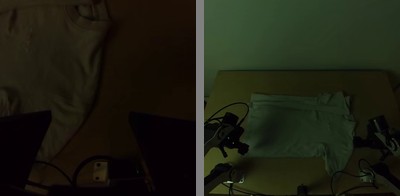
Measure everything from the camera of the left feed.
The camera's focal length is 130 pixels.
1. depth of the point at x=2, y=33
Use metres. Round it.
0.21 m
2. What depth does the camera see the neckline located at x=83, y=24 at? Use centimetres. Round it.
20 cm
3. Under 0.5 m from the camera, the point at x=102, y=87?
yes
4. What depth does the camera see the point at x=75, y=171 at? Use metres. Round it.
0.23 m
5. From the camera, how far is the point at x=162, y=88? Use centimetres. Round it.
21 cm
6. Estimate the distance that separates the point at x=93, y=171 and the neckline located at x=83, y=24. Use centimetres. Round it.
29 cm
